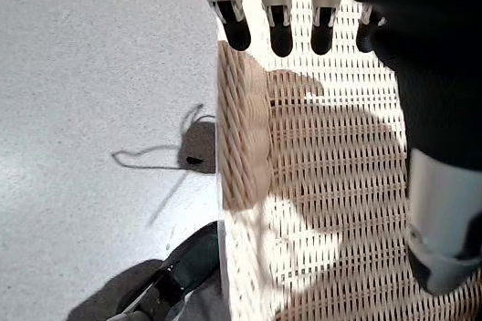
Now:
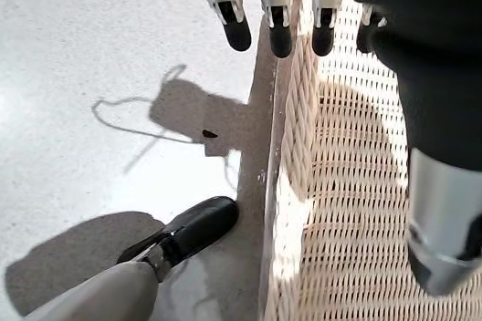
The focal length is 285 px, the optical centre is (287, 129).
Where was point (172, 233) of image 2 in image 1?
[168, 269]
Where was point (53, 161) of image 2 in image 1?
[39, 216]
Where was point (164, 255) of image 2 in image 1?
[161, 297]
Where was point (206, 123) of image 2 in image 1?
[188, 150]
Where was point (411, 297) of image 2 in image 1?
[411, 295]
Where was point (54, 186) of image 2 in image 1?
[43, 241]
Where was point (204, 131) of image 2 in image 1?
[188, 158]
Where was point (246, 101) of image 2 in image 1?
hidden
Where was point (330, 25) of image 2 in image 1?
on the gripper
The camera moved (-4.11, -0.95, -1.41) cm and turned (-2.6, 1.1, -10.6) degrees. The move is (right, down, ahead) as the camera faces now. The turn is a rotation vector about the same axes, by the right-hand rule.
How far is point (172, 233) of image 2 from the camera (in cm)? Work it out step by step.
Match in image 1: (168, 269)
Lens distortion: small
Corrected for the turn = (168, 269) rotated by (2.6, -1.1, 10.6) degrees = (142, 230)
Disparity in x = 142 - 172 = -30 px
Pixels from centre = 142 - 287 = -145 px
Depth = (focal length * move right - pixels from centre * move ahead) / disparity = (285 * (-4.11) - (-145) * (-1.41)) / (-30) = (-1171.35 - 204.45) / (-30) = -1375.8 / (-30) = 45.9 cm
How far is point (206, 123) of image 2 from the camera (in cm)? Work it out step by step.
Match in image 1: (188, 150)
Lens distortion: small
Corrected for the turn = (188, 150) rotated by (2.6, -1.1, 10.6) degrees = (181, 118)
Disparity in x = 181 - 206 = -25 px
Pixels from centre = 181 - 287 = -106 px
Depth = (focal length * move right - pixels from centre * move ahead) / disparity = (285 * (-4.11) - (-106) * (-1.41)) / (-25) = (-1171.35 - 149.46) / (-25) = -1320.81 / (-25) = 52.8 cm
